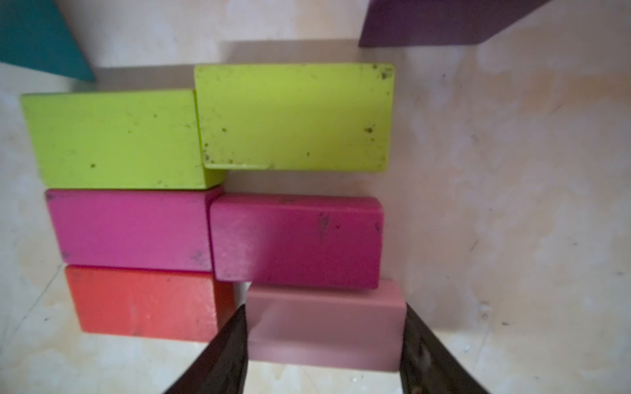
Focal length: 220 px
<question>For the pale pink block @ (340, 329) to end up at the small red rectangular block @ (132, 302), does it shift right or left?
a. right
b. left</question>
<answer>b</answer>
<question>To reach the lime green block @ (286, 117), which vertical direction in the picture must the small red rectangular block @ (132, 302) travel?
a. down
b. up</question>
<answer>b</answer>
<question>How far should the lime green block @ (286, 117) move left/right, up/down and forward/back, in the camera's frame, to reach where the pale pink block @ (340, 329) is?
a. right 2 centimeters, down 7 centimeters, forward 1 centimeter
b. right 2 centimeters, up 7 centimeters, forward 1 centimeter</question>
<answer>a</answer>
